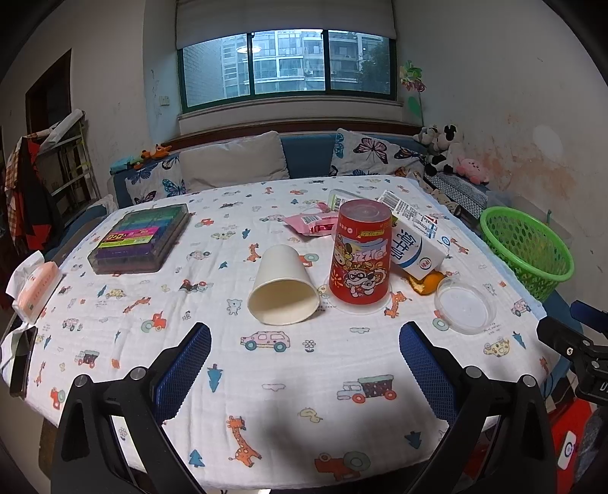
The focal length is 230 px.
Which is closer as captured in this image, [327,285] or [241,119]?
[327,285]

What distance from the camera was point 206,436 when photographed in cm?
15.3

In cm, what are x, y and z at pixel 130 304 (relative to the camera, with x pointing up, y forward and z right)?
(-7.0, 28.5, -26.6)

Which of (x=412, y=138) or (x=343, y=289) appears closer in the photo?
(x=343, y=289)

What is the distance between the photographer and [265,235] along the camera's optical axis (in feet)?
1.386

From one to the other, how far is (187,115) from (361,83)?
1620 mm

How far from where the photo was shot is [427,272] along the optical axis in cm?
26.6

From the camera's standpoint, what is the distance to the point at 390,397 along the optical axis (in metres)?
0.180

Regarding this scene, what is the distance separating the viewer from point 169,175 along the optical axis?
1.142m

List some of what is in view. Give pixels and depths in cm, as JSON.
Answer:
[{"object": "upturned red snack tub", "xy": [361, 253], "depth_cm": 23.0}, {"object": "white paper cup", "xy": [283, 287], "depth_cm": 25.6}, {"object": "blue-and-white milk carton", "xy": [416, 238], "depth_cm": 24.6}, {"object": "pink wrapper", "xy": [310, 224], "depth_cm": 38.9}, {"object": "printed tablecloth", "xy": [289, 384], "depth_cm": 20.1}]

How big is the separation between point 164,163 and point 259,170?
595 millimetres

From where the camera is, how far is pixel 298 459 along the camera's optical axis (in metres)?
0.140

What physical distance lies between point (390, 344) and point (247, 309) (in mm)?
174

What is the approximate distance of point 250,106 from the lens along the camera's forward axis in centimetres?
164.2

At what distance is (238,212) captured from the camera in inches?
19.99

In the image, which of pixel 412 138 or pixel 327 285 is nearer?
pixel 327 285

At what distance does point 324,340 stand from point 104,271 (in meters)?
0.437

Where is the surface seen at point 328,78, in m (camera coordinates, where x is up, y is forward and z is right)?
(1.640, 1.652, 0.231)
